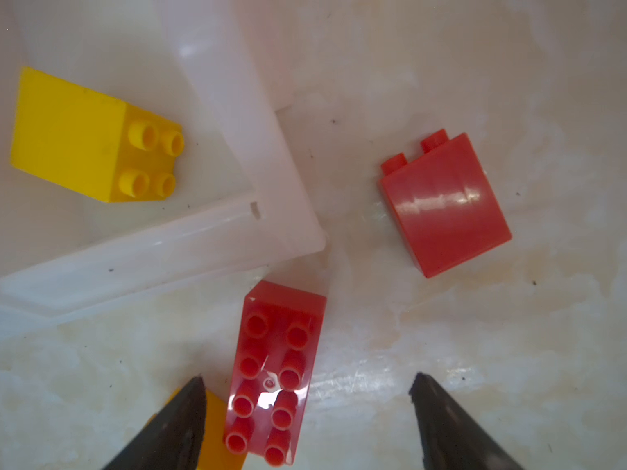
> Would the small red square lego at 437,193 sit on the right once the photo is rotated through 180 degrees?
No.
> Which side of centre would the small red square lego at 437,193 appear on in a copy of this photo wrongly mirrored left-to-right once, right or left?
Left.
